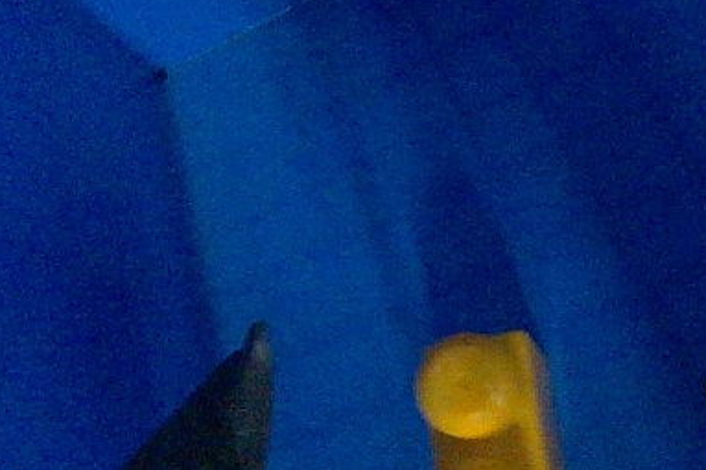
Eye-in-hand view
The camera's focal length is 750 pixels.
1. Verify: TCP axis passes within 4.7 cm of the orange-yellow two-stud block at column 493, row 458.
No
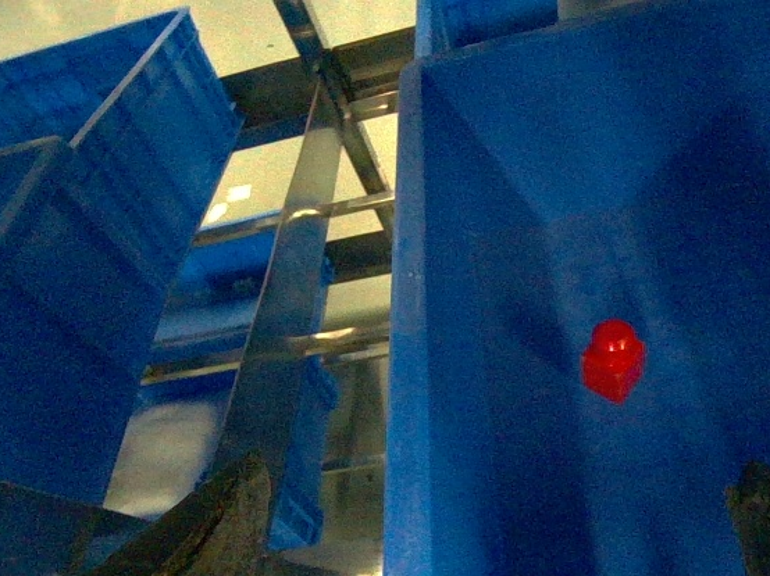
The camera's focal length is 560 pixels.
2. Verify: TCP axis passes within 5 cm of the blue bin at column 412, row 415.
No
